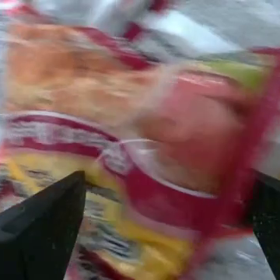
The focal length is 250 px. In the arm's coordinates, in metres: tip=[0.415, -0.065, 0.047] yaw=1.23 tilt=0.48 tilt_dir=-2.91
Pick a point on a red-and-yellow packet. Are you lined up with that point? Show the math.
Red-and-yellow packet: at (148, 148)
Spot straight below the gripper: (163, 182)
Error right in the image ≈ -0.001 m
Error up in the image ≈ 0.015 m
Image right, in the arm's axes = (cos(yaw), sin(yaw)) = (cos(1.23), sin(1.23)) = (0.334, 0.942)
Image up, in the arm's axes = (-sin(yaw), cos(yaw)) = (-0.942, 0.334)
Move = error right × image right + error up × image up = -0.001 × (0.334, 0.942) + 0.015 × (-0.942, 0.334) = (-0.014, 0.004) m
Goal = tip + move = (0.415, -0.065) + (-0.014, 0.004) = (0.401, -0.061) m
Distance to move = √((-0.014)² + 0.004²) = 0.015 m
Lined up (within 0.02 m)? 0.015 < 0.02, so yes
